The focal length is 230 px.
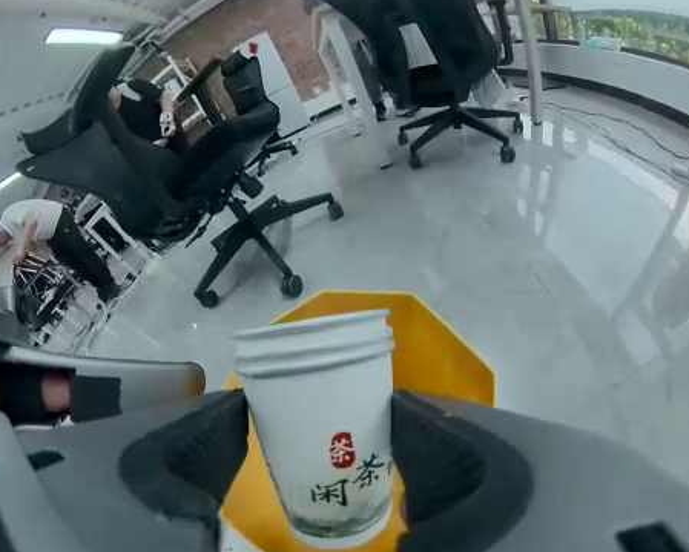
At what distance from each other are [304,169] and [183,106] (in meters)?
2.858

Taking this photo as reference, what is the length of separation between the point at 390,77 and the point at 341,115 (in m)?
2.372

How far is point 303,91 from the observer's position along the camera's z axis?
3072 millimetres

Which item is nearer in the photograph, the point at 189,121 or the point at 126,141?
the point at 126,141

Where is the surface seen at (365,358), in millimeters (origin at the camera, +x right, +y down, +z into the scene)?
(8, 28, 76)

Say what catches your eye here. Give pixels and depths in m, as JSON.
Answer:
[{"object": "bin", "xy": [450, 344], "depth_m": 0.167}]

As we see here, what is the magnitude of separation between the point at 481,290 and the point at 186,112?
4141 millimetres

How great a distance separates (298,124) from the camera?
2979 mm

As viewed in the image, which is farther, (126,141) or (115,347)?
(115,347)

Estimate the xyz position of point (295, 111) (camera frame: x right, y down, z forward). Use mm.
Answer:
(-645, -2349, 2842)

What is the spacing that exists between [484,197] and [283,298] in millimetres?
723

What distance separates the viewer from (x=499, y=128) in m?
1.001

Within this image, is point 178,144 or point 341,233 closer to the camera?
point 341,233

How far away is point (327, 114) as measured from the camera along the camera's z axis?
331.4 centimetres

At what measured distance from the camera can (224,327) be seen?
27.32 inches

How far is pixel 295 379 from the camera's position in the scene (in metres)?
0.071

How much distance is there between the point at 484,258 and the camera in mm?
536

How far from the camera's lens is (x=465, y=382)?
0.161 metres
